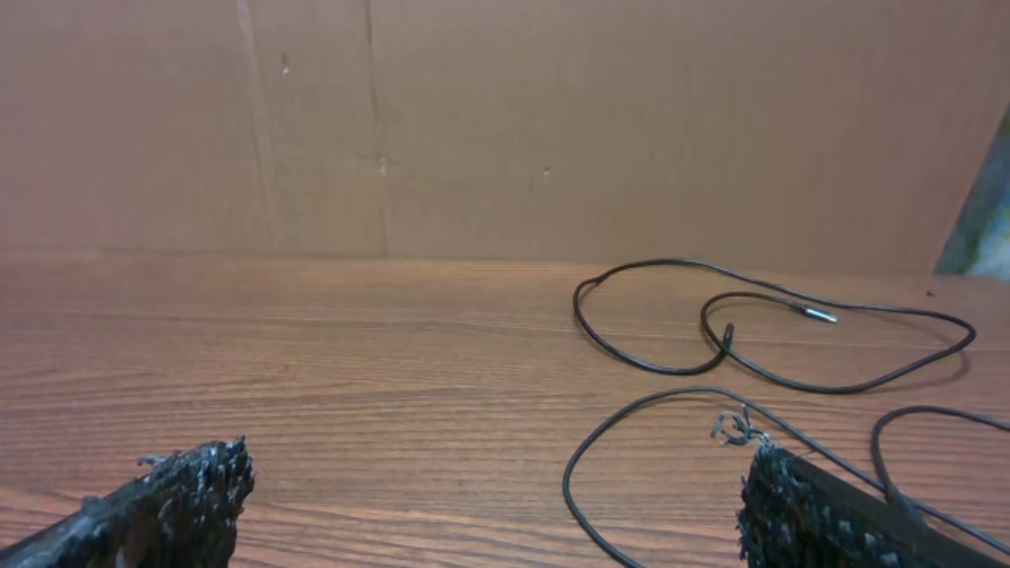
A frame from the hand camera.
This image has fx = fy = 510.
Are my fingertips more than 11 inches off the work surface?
no
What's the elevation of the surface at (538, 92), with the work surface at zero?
~7.8 inches
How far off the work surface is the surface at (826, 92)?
~8.0 inches
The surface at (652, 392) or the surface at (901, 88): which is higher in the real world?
the surface at (901, 88)
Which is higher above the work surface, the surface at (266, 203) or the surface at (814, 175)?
the surface at (814, 175)
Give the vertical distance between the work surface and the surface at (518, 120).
~6.7 inches
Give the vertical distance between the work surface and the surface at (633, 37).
~10.0 inches
